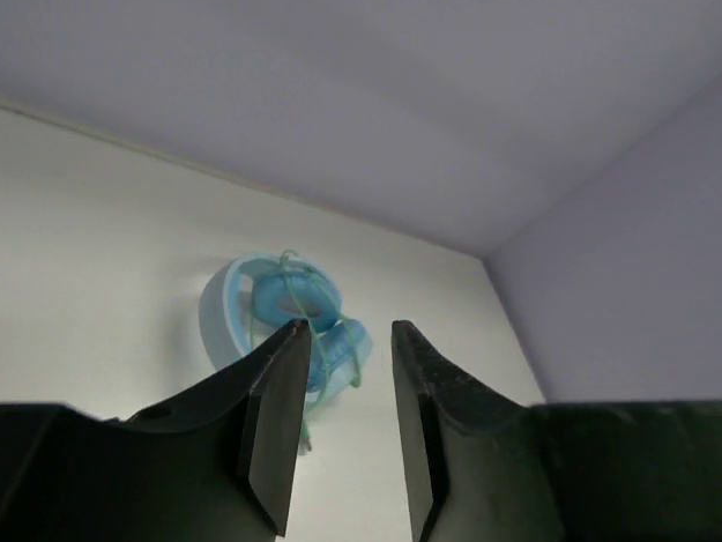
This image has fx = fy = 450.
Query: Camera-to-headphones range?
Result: ~538 mm
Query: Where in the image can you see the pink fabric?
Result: No pink fabric in view, so I can't say.
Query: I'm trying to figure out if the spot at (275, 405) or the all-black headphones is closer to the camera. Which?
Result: This photo doesn't show any all-black headphones.
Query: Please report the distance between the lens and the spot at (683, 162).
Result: ~770 mm
